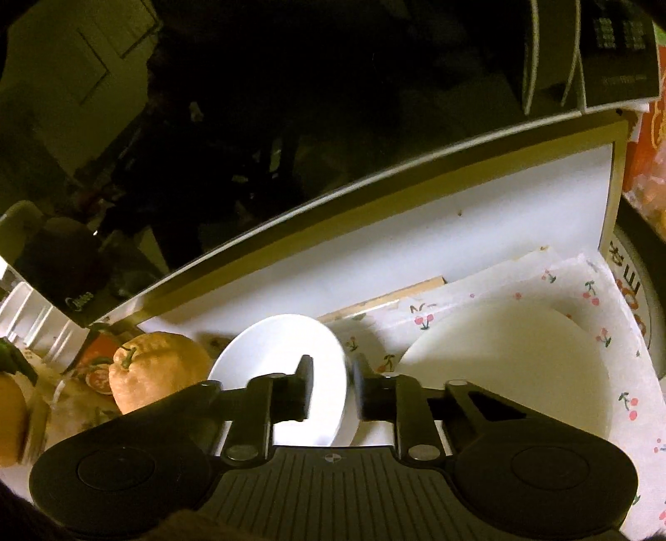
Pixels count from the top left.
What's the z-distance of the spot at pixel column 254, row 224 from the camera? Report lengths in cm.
13.7 centimetres.
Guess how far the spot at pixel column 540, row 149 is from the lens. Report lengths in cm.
15.1 centimetres.
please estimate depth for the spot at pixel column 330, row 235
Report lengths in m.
0.201 metres.
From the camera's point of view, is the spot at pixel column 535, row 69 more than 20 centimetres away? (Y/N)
N.
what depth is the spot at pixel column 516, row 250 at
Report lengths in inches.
8.3 inches.
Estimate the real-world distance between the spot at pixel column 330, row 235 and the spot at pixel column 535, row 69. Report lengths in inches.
6.1 inches.
